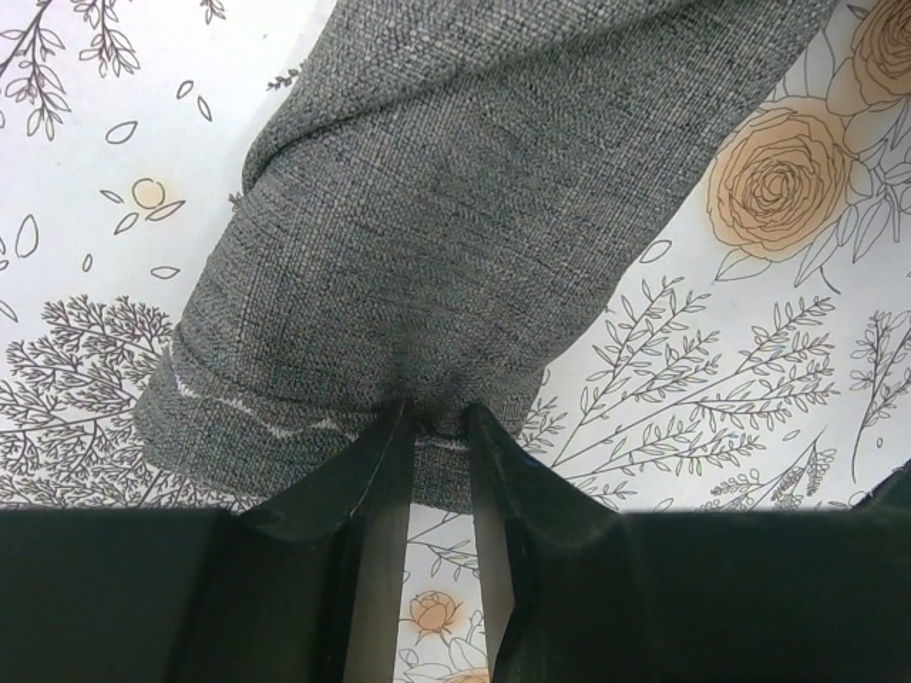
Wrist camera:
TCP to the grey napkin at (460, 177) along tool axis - 3 centimetres
